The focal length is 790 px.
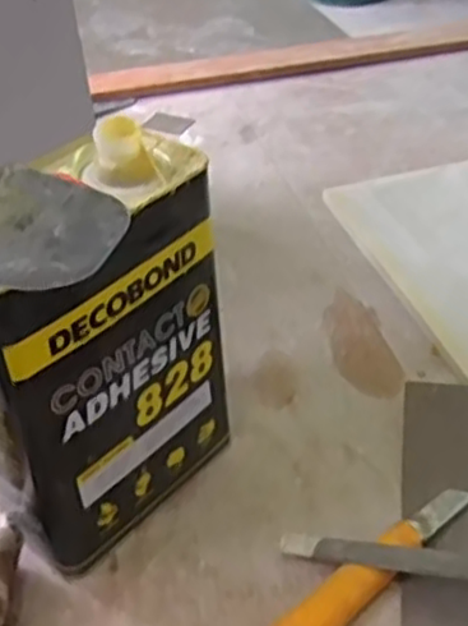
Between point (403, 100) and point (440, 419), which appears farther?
point (403, 100)

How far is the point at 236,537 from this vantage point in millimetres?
543

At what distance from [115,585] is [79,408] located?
0.146 metres

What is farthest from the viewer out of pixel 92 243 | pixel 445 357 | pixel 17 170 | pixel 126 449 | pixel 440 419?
pixel 445 357

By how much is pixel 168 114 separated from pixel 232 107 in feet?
0.290

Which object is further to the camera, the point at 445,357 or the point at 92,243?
the point at 445,357

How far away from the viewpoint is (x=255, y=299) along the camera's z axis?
74.7cm

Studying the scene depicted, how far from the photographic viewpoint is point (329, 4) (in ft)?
4.504

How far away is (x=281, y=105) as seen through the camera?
3.555 feet

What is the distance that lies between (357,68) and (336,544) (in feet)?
2.756

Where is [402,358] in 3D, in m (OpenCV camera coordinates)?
(0.144, 0.039, 0.673)

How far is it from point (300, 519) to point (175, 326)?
169 millimetres

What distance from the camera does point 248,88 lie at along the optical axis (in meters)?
1.129

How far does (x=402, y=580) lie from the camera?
50.8cm

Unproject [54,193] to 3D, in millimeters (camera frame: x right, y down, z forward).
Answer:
(-99, -66, 436)

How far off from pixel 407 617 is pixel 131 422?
211mm

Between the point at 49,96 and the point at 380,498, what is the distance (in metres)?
0.490

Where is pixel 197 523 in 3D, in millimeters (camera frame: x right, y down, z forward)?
(-26, 147, 555)

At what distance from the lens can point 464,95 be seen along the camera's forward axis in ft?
3.597

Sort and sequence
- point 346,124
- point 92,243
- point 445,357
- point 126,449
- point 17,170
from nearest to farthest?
point 92,243 → point 17,170 → point 126,449 → point 445,357 → point 346,124

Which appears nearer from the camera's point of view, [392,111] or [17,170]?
[17,170]

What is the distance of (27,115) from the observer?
0.768 meters

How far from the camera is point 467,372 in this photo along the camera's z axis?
25.44 inches
